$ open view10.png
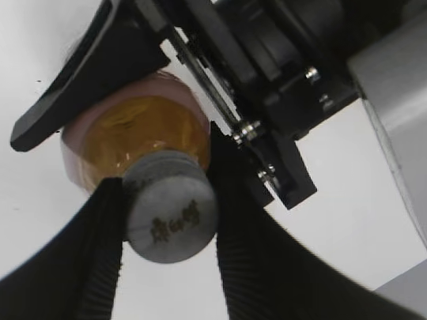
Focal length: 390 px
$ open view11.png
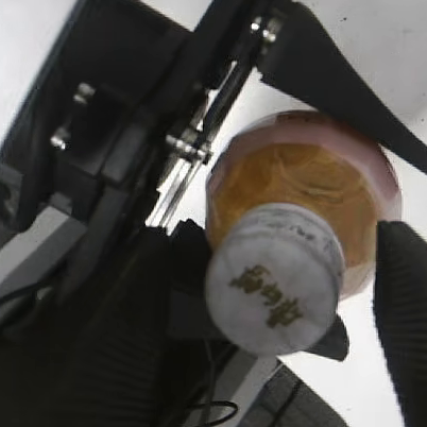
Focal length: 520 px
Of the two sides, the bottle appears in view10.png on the left.
